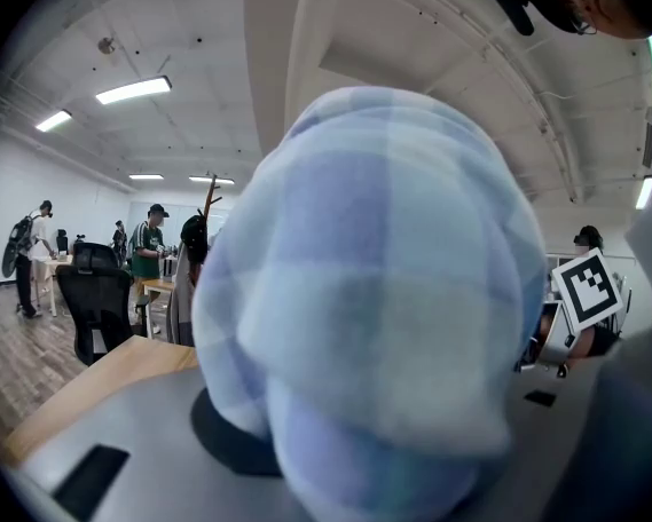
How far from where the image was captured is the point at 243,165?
4.420 meters

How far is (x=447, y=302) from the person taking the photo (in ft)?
0.203

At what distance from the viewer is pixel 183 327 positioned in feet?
3.104

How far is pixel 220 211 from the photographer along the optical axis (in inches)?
193.06

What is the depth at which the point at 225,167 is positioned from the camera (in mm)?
4442

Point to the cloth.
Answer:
[374,321]

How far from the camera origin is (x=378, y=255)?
6.9 centimetres

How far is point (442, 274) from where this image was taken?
6.3cm

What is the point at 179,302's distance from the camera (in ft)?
3.114
